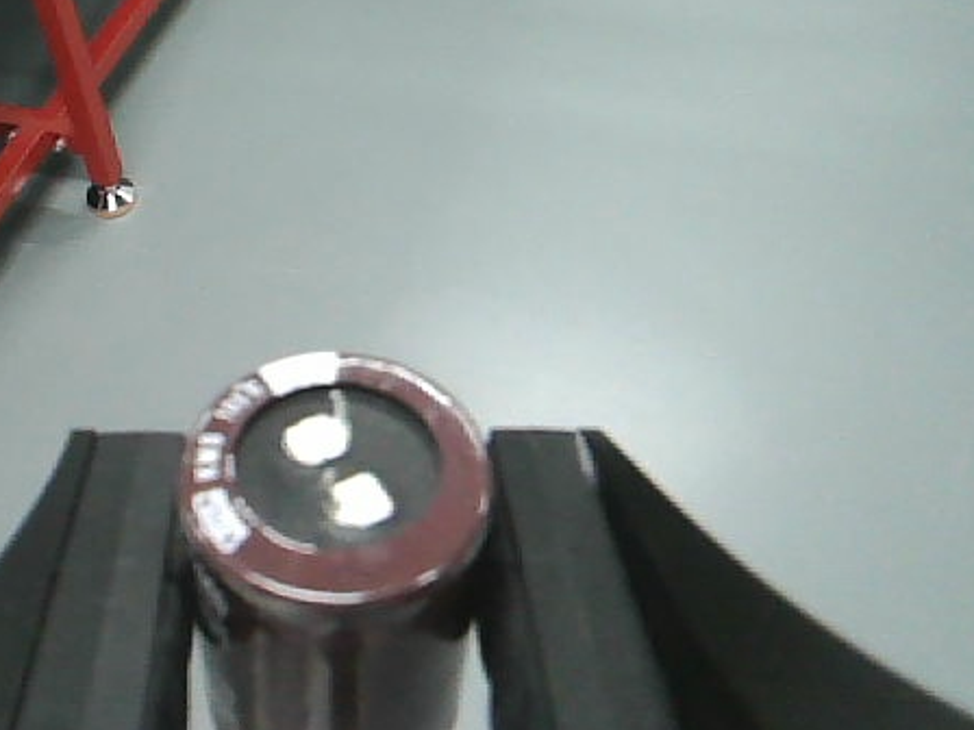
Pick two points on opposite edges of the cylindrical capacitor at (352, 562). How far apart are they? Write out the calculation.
Real size ~ 2.9 cm
Opposite edges: (194, 562), (470, 562)
Apparent size = 470 - 194 = 276 px
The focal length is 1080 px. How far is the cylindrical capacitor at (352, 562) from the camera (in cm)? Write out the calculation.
Distance = focal length * real size / apparent size = 1080 * 2.9 / 276 = 11.3 cm
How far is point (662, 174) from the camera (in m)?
1.613
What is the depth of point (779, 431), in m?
1.319
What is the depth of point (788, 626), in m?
0.097
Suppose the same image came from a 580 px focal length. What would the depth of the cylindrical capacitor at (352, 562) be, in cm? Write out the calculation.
Distance = focal length * real size / apparent size = 580 * 2.9 / 276 = 6.1 cm
